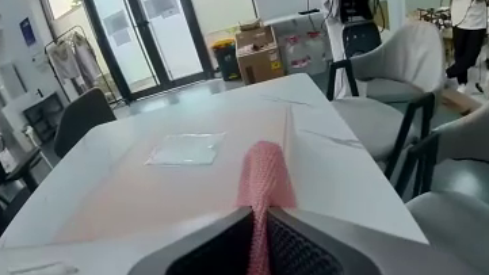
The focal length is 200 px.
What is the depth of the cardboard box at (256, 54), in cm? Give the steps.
Physical size ≈ 44.4 cm
Opposite edges: (237, 60), (278, 49)
Size in the image = √((278 - 237)² + (60 - 49)²) = 42 px
Distance = focal length × physical size / size in the image = 200 × 44.4 / 42 = 211.4 cm
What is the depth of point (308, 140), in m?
0.287
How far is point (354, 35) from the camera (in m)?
1.239
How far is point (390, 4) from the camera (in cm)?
258.8
